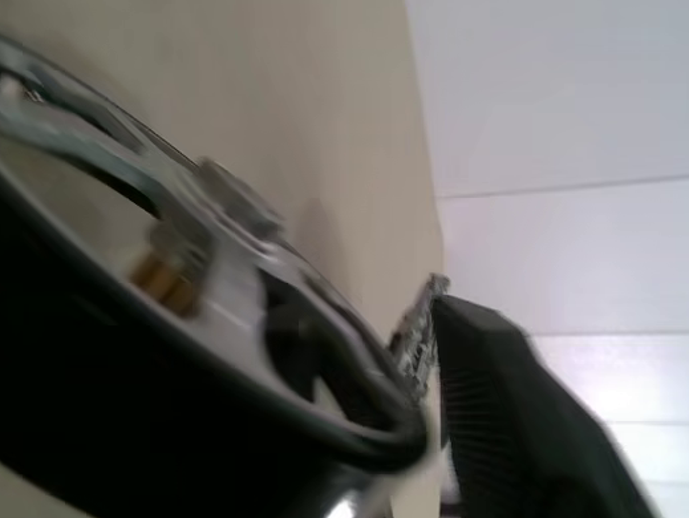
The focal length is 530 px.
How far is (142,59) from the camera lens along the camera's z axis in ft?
0.421

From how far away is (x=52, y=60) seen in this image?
0.319 feet

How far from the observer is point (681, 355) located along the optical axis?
97.1 centimetres

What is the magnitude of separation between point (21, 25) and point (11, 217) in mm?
58

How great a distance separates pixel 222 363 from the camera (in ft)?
0.204

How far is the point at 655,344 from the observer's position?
961mm

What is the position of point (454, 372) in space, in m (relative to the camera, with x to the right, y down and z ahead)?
(0.019, 0.019, 0.089)

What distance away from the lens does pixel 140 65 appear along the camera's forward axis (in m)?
0.126

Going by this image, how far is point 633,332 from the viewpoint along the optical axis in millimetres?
1006

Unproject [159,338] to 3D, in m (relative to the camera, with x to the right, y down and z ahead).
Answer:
(-0.021, 0.009, 0.059)

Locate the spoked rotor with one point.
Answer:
(215,209)

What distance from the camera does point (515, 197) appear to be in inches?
32.82
